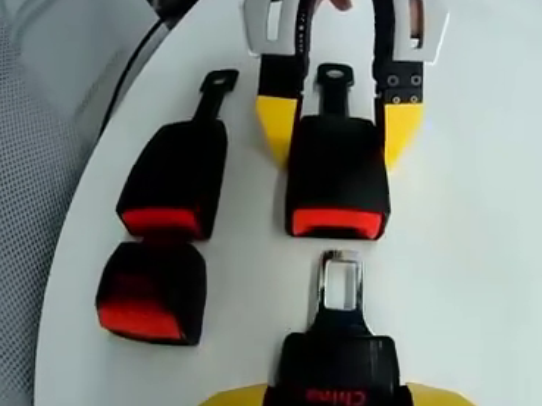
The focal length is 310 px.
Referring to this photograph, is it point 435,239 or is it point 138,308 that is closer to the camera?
point 138,308

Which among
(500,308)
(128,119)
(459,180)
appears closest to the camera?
(500,308)

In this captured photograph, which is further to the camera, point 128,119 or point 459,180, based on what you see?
point 128,119

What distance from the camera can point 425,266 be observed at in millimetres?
154

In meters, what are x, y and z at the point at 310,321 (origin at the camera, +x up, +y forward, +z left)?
(-0.058, 0.144, -0.019)

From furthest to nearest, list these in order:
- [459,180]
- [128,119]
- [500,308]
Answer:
[128,119] → [459,180] → [500,308]

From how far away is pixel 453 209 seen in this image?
17.3 centimetres

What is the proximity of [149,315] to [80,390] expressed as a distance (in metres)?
0.080

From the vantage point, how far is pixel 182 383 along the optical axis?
0.131 metres

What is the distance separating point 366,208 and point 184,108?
0.566ft

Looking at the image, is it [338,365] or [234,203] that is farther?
[234,203]

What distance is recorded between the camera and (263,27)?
0.137 metres

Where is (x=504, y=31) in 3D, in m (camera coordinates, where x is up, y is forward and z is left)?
(0.288, 0.323, -0.329)

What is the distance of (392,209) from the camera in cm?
17.5

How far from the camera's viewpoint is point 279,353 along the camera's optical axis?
0.136m

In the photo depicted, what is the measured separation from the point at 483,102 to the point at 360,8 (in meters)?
0.196

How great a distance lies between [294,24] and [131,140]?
15.6 cm

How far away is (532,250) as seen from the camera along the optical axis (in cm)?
15.2

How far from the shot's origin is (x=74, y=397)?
12.7cm

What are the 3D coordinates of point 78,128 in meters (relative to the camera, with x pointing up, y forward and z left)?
(0.072, 0.231, 0.171)

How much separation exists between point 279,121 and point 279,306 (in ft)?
0.320

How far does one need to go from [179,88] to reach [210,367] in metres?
0.224

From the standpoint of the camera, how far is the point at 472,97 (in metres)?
0.234
